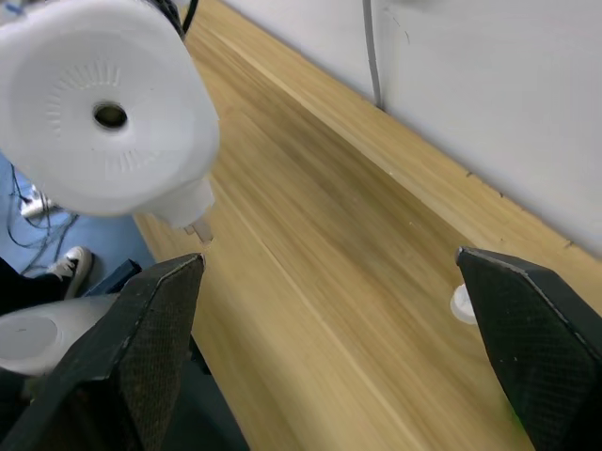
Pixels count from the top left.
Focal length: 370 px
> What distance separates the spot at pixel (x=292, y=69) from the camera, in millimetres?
approx. 471 mm
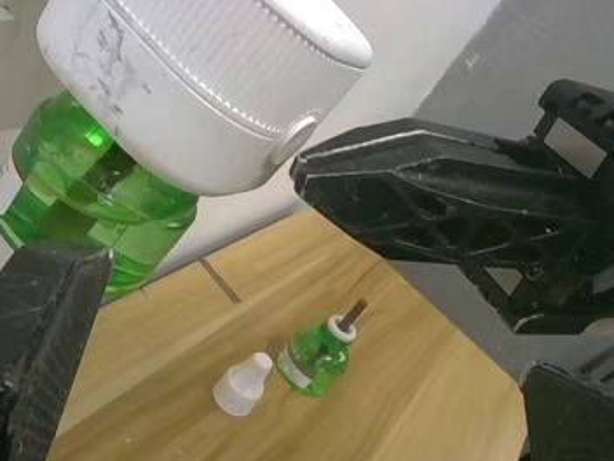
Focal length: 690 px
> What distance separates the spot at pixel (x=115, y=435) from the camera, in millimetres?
approx. 349 mm
